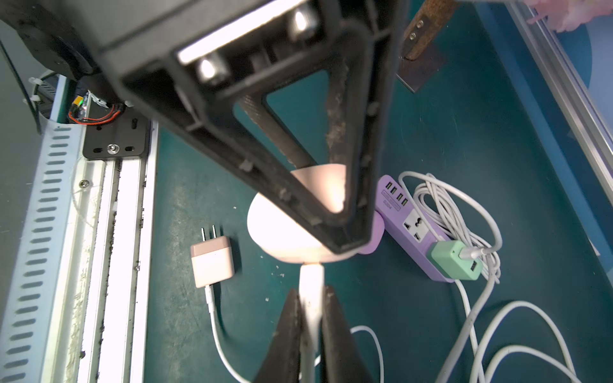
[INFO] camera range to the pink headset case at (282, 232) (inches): 3.6
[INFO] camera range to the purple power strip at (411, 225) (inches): 12.1
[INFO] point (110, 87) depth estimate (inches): 11.1
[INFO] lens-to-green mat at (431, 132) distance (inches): 16.0
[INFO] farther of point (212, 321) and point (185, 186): point (185, 186)
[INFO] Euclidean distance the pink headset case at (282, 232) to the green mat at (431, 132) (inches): 16.2
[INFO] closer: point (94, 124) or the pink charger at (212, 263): pink charger at (212, 263)
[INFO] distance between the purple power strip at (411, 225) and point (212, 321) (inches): 11.1
